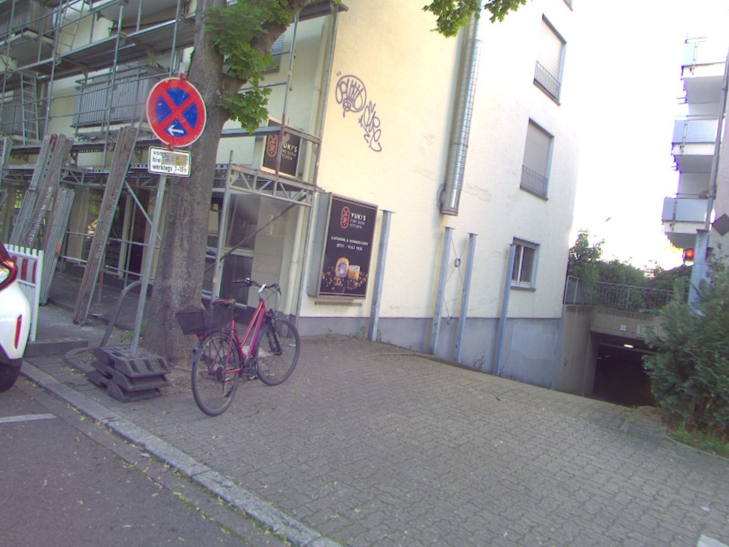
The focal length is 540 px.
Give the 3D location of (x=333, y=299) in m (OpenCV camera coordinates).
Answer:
(-0.50, 0.40, 8.84)

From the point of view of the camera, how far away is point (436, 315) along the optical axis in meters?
11.5

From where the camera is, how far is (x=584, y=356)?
2097cm

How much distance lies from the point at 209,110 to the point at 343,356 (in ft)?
12.3

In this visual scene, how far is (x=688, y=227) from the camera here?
18978mm

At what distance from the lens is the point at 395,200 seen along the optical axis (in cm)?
1021

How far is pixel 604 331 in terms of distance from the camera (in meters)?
21.0

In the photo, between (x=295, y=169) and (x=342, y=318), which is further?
(x=342, y=318)

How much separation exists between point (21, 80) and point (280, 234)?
11302 mm

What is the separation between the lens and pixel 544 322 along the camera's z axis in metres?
16.9

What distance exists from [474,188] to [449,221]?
4.18 feet

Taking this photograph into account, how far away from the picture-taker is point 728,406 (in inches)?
217

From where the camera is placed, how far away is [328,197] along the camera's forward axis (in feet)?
28.1

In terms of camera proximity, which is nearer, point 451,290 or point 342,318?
point 342,318

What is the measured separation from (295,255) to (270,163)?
4.72 ft

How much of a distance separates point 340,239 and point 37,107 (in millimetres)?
11452

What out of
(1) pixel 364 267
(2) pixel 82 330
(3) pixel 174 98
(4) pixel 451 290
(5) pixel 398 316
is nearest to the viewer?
(3) pixel 174 98

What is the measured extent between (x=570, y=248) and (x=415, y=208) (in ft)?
30.2

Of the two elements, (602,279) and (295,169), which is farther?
(602,279)

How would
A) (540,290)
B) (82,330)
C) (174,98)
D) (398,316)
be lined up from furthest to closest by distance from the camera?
(540,290) > (398,316) > (82,330) > (174,98)

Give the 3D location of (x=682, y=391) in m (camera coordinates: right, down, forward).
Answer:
(3.35, 1.19, 5.66)

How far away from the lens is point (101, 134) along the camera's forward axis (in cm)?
1171

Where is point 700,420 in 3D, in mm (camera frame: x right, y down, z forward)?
(3826, 1609, 6127)
